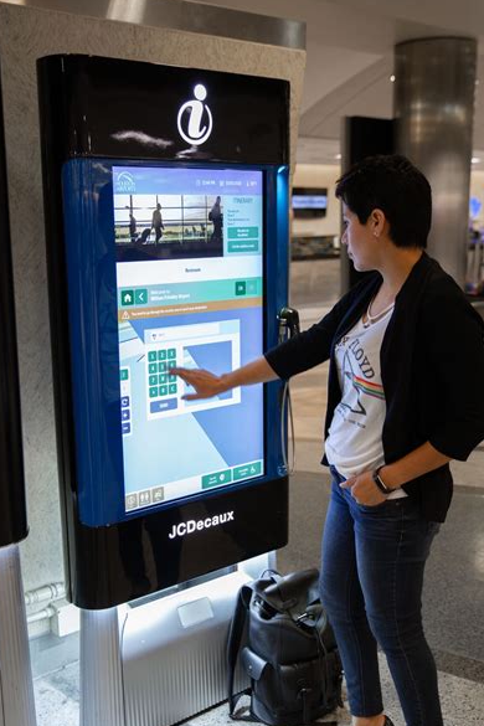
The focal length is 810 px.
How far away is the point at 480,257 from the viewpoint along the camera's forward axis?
763 inches

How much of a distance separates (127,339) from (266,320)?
20.4 inches

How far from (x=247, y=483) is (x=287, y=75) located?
4.59 ft

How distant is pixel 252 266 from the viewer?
2.43 m

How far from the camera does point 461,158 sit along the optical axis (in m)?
6.45

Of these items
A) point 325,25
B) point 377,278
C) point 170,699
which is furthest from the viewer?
point 325,25

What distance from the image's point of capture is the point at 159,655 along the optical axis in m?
2.38

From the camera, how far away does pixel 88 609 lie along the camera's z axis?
85.3 inches

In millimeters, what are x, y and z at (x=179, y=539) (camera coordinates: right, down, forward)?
(-179, 504, 2295)

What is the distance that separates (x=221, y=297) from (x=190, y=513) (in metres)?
0.63

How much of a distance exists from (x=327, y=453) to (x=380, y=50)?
5.64m

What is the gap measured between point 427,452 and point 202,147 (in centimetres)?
99

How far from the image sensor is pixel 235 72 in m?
2.45

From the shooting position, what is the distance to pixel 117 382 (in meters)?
2.07

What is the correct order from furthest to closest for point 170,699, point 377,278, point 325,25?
point 325,25 > point 170,699 > point 377,278

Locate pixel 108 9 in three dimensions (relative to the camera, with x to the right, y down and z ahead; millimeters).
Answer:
(-379, -1003, 2317)

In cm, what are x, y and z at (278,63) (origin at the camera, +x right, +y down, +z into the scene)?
(12, -100, 275)

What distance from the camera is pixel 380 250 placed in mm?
1923

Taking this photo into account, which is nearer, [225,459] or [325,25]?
[225,459]

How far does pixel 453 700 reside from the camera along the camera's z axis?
104 inches

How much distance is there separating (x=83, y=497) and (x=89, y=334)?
1.41 feet
